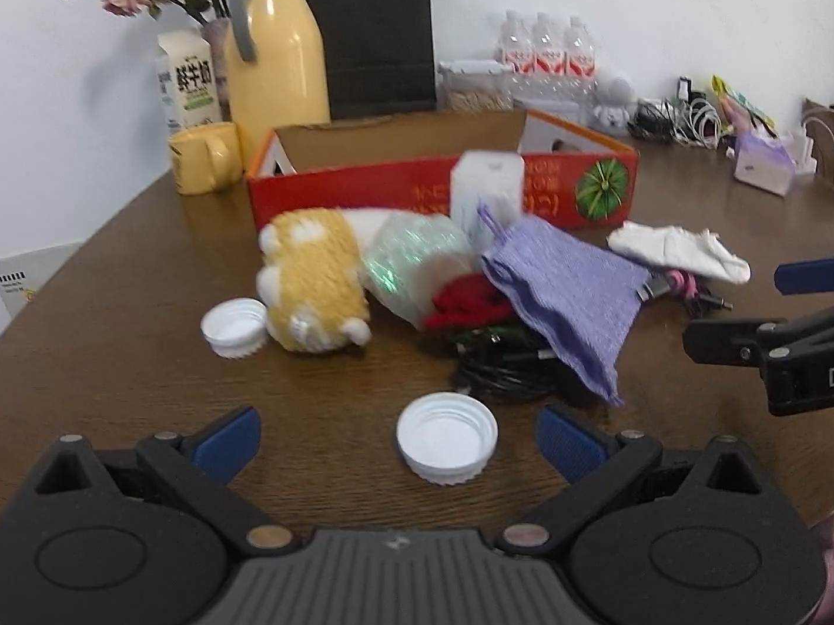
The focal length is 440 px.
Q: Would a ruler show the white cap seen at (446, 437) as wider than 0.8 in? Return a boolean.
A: true
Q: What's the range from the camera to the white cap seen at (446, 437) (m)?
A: 0.172 m or so.
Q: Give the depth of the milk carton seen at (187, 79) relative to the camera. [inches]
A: Close to 21.3 in.
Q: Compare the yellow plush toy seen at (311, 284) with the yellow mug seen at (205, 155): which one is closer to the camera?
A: The yellow plush toy, it seems.
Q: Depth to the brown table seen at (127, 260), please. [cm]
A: I'd estimate 37.0 cm.
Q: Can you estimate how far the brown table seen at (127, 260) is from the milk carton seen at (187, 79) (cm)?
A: Roughly 34.1 cm in a straight line.
